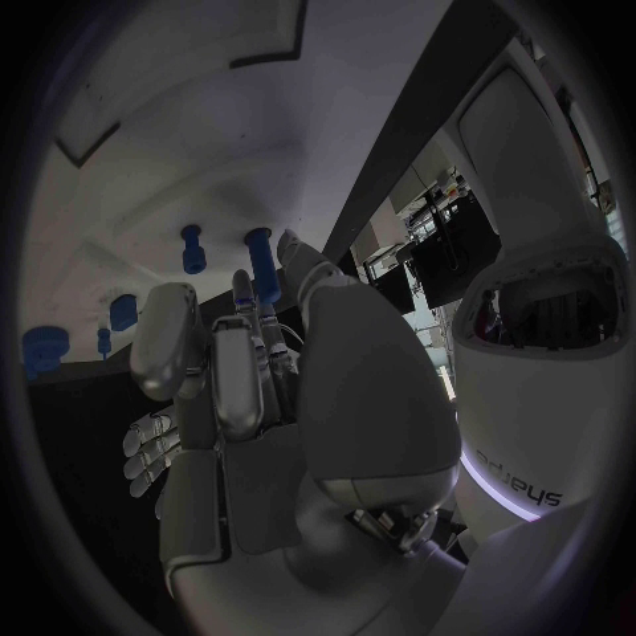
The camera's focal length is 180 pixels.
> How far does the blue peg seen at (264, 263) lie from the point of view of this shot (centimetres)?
approx. 11.7 centimetres
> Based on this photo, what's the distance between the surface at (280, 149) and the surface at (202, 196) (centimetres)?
approx. 4.3 centimetres
